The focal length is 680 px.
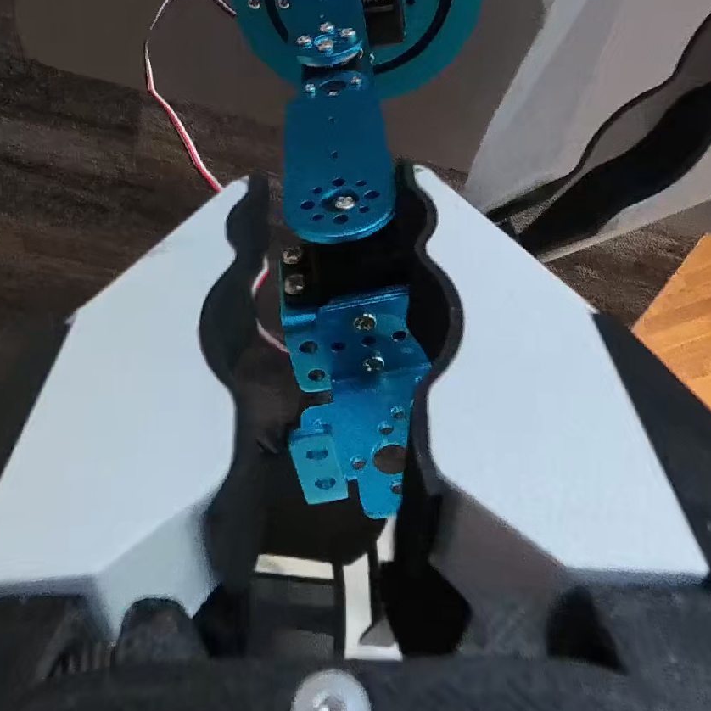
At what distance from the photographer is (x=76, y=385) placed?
0.085 meters

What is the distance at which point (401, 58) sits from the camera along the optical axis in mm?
327

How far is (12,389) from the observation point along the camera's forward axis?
0.085m

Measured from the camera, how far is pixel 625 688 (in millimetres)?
57

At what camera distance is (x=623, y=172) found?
0.145 metres

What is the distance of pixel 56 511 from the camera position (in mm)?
72

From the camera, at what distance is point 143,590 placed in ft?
0.228

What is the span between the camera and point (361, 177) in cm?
15.0
